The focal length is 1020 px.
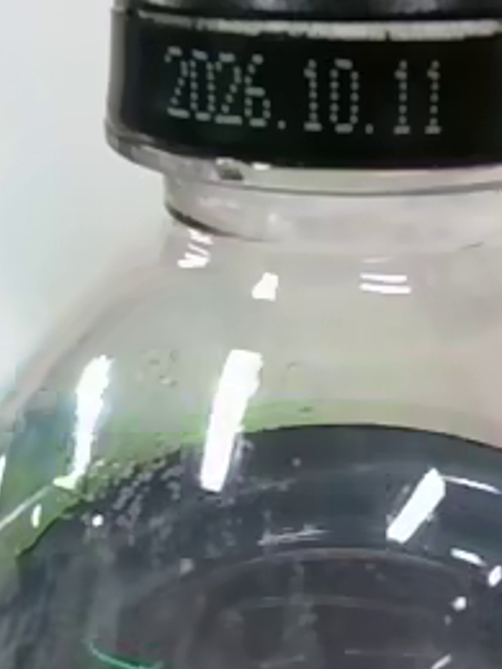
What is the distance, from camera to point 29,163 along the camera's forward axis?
1.807 ft

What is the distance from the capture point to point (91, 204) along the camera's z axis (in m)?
0.528

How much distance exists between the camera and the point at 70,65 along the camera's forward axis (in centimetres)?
51.2

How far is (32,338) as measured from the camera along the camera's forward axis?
588mm

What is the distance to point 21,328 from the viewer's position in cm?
59.1
